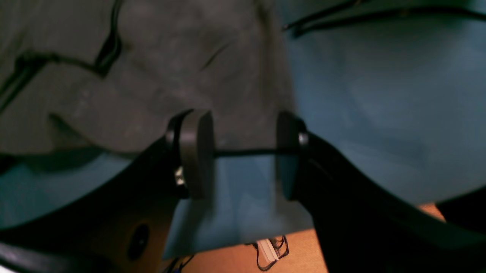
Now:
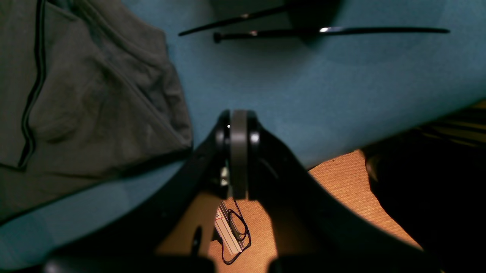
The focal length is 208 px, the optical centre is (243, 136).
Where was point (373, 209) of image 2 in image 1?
hidden
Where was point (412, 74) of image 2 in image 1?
out of view
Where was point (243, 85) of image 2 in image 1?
[357, 84]
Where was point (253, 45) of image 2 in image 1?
[376, 28]
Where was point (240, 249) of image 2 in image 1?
[276, 257]
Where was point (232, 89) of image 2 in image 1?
[339, 90]
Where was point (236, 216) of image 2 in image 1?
hidden
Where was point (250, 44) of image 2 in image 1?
[372, 27]
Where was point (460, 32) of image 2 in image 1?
out of view
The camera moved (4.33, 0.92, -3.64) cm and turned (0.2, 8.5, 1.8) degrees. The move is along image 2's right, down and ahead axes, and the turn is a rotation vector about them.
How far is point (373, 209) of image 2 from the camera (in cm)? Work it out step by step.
Same point in image 1: hidden, so can't triangulate
Depth ≈ 86.3 cm
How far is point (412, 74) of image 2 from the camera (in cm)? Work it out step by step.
Same point in image 1: out of view, so can't triangulate
Depth ≈ 13.8 cm
